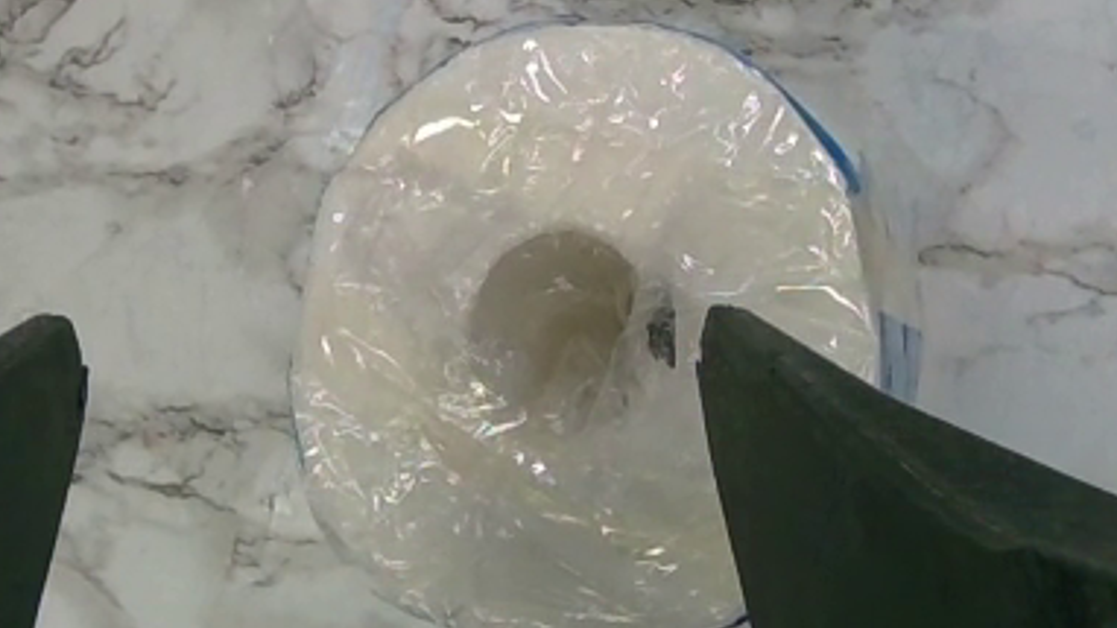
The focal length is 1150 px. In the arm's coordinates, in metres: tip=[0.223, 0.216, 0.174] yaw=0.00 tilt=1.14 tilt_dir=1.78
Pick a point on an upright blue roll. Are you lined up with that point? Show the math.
Upright blue roll: pixel (586, 328)
Where the gripper would land if it went straight down: (528, 367)
Offset right in the picture: about 0.011 m
Offset up in the picture: about 0.006 m
Picture right, in the arm's axes = (cos(yaw), sin(yaw)) = (cos(0.00), sin(0.00)) = (1.000, 0.000)
Picture up, in the arm's axes = (-sin(yaw), cos(yaw)) = (0.000, 1.000)
Move = offset right * picture right + offset up * picture up = 0.011 * (1.000, 0.000) + 0.006 * (0.000, 1.000) = (0.011, 0.006) m
Goal = tip + move = (0.223, 0.216) + (0.011, 0.006) = (0.234, 0.222) m
Length of the move = sqrt(0.011^2 + 0.006^2) = 0.013 m
Lined up (within 0.02 m)? 0.013 < 0.02, so yes
